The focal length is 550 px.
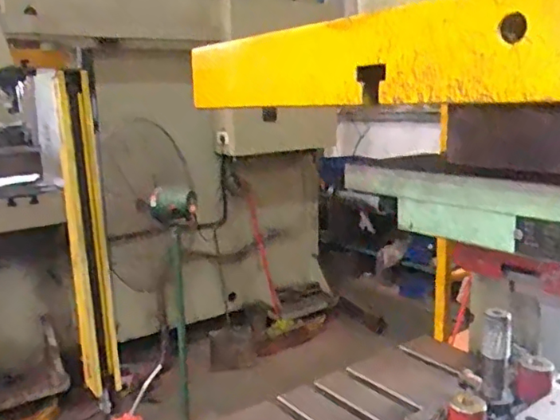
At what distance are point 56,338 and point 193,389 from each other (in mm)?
716

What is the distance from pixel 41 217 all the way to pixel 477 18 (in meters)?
2.369

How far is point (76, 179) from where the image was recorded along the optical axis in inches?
35.38

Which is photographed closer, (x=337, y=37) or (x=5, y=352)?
(x=337, y=37)

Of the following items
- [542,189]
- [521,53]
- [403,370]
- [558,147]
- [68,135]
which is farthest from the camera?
[403,370]

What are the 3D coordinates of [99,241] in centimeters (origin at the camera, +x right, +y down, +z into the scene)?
(-30.9, 5.3, 94.0)

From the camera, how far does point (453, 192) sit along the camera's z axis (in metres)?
0.623

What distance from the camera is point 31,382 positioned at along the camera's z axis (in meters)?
2.511

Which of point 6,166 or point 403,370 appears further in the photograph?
point 6,166

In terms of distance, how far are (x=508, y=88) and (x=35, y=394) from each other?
2.619 metres

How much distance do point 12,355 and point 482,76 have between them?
2551mm

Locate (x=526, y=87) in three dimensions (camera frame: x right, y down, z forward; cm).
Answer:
(19.0, -9.4, 42.8)

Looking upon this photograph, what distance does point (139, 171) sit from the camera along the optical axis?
2.462 metres

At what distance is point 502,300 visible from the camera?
126.8cm

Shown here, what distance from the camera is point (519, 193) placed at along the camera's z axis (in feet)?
1.858

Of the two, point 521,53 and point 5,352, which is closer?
point 521,53

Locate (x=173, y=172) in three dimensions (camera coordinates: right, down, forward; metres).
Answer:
(-0.503, -0.176, 2.588)

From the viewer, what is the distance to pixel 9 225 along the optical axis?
7.639ft

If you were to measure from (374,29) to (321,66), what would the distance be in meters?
0.088

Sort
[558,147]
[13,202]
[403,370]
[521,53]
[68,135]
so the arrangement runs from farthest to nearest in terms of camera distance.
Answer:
[13,202] → [403,370] → [68,135] → [558,147] → [521,53]

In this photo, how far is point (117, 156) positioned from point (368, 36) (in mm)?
1996

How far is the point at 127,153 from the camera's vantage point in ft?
7.924

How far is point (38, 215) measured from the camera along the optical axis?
2.435 meters
